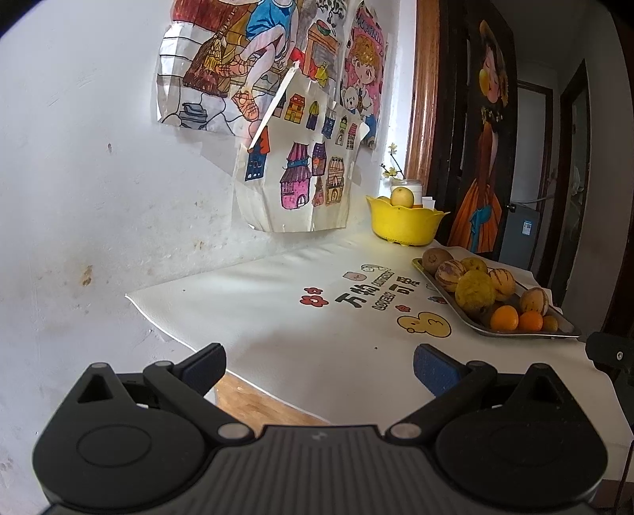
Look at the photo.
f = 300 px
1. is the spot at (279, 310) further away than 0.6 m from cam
No.
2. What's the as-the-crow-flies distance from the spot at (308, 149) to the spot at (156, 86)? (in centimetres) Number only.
29.7
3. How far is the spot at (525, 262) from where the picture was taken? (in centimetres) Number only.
180.0
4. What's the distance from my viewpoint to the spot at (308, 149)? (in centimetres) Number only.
47.5
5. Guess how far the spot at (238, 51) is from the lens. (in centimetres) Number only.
28.4
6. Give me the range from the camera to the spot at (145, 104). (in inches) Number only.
8.6
